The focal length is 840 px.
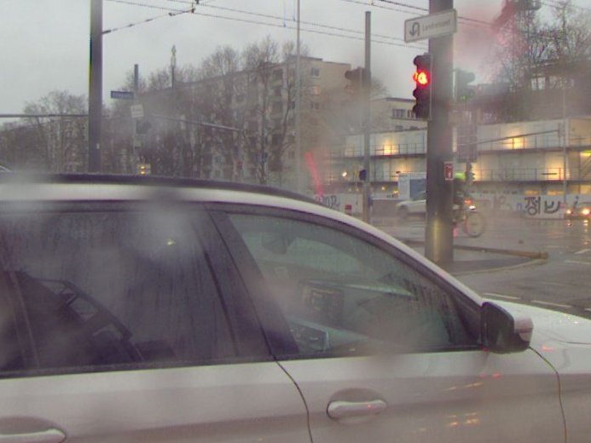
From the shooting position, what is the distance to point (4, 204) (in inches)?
80.7

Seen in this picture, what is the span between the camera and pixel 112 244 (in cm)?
225

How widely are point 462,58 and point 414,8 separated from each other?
47.1 inches

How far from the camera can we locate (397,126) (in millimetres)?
15509

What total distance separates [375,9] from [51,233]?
1379 centimetres

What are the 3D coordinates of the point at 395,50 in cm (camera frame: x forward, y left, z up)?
(1536, -176, 297)

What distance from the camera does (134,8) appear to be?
2246cm

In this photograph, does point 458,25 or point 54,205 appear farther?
point 458,25

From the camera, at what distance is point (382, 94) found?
15.4m

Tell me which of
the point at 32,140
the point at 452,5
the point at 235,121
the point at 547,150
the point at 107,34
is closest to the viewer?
the point at 32,140

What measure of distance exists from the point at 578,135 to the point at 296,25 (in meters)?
69.5

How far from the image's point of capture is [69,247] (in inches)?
87.0

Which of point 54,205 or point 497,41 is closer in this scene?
point 54,205

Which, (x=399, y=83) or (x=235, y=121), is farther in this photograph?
(x=235, y=121)

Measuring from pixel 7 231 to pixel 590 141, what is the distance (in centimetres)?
7822

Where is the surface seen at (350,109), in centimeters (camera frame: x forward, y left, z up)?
(1550, -99, 197)

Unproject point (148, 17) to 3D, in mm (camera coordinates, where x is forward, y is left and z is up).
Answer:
(22650, 4048, 5417)

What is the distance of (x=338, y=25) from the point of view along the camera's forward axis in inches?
608

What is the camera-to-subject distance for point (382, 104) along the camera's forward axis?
1546 centimetres

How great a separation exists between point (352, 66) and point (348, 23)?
0.75 m

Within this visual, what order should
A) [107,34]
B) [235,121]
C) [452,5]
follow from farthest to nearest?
[235,121]
[107,34]
[452,5]

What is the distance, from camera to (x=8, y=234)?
6.77ft

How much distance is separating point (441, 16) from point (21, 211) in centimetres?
1348
